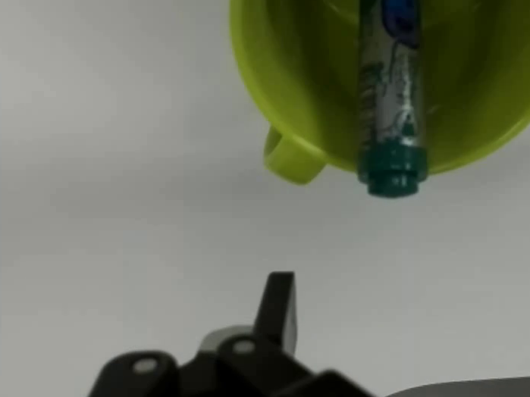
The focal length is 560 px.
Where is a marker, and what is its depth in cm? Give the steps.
Location: (390, 89)
Opposite edges: (359, 75), (421, 75)
Span in the image = 421 - 359 = 62 px
Real span ~ 1.8 cm
Distance from the camera = focal length * real span / span in the image = 560 * 1.8 / 62 = 16.3 cm
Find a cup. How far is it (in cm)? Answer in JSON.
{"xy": [501, 66], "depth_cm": 17.3}
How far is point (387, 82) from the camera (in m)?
0.161
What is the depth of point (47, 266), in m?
0.361
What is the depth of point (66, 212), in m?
0.325
